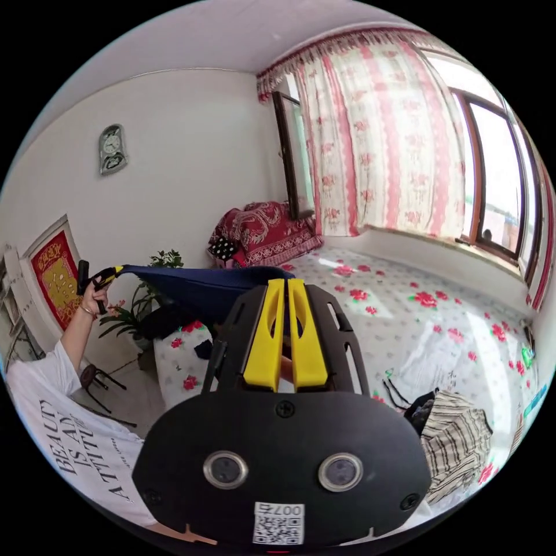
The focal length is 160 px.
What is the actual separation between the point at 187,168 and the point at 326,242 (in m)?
2.089

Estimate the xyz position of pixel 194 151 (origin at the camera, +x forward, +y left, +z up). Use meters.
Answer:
(1.369, 0.990, 1.534)

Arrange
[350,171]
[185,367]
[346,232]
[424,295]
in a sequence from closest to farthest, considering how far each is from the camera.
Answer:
[185,367] → [424,295] → [350,171] → [346,232]

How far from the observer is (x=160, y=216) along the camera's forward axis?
144.9 centimetres

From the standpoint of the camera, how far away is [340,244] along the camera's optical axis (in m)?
2.154

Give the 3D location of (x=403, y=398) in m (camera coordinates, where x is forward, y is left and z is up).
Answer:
(0.553, -0.633, -0.585)

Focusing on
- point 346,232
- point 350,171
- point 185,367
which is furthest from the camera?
point 346,232

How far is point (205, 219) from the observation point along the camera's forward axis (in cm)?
181.0

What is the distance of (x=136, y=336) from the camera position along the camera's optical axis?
1436mm

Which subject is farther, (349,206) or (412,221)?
(349,206)

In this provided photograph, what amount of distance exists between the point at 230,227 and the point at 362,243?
1.661 metres

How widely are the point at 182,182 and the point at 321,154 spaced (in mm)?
1675

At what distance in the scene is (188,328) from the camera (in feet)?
3.770

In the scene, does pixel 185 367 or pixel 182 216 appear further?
pixel 182 216

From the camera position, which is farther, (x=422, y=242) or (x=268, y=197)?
(x=268, y=197)

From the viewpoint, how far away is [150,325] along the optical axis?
1.027m

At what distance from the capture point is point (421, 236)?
130.3 cm

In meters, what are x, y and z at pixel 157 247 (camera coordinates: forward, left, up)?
(1.544, 1.400, 0.408)

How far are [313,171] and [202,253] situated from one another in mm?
1773

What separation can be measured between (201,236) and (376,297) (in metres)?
2.034

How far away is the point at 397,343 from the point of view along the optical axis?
85.5cm

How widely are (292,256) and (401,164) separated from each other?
1.705 meters

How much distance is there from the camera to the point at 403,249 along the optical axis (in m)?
1.526
